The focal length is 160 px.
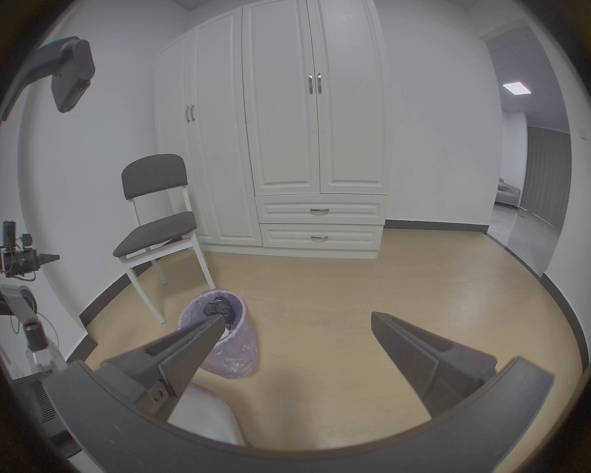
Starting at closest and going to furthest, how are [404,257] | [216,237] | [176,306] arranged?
1. [176,306]
2. [404,257]
3. [216,237]

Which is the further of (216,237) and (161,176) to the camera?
(216,237)

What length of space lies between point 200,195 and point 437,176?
6.647ft

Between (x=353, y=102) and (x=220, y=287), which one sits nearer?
(x=353, y=102)

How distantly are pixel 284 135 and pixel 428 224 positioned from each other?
158.7 cm

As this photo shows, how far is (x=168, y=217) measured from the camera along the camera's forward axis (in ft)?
2.494

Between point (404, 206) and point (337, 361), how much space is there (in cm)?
144.0

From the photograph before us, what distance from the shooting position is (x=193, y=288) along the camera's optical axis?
86.6cm

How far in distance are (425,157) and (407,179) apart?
0.872 feet

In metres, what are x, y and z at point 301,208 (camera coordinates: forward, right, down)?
(0.947, 0.038, -0.171)

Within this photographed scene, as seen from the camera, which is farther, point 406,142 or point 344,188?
point 406,142

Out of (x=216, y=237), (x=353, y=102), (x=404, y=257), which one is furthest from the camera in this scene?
(x=216, y=237)

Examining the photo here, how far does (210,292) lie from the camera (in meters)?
0.524

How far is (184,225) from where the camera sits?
604 millimetres

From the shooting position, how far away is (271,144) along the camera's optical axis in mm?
810

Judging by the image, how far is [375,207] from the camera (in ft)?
2.828

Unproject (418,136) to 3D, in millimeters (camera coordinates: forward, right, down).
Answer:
(1017, 1058, -862)

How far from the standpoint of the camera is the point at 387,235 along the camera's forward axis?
1339 mm

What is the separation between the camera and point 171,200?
1080 mm

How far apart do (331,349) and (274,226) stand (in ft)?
2.517

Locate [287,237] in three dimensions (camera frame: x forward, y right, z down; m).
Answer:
(1.066, -0.052, 0.005)

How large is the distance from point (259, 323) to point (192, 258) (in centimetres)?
88.8

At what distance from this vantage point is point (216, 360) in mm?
335
